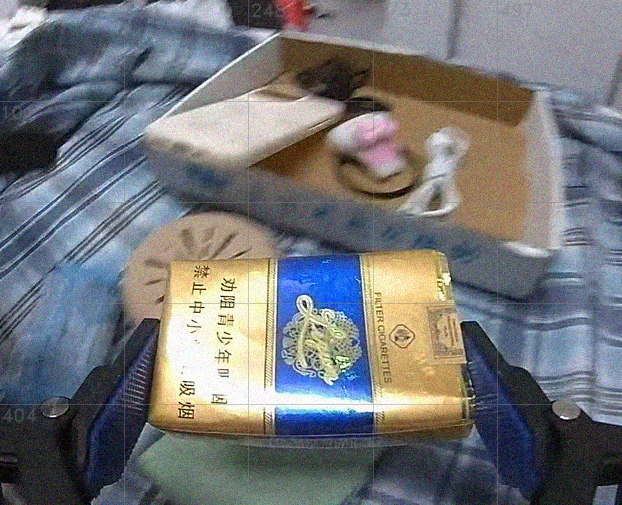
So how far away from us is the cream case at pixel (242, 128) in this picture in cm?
22.4
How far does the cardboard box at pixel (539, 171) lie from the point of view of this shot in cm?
23.1
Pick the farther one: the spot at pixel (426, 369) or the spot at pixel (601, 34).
spot at pixel (601, 34)
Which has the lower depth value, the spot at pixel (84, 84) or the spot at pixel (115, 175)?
spot at pixel (115, 175)
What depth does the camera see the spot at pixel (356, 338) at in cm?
10.6
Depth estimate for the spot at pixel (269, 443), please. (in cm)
9.8
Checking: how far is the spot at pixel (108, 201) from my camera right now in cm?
25.2
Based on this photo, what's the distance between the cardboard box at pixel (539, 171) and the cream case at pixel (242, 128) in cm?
19.0
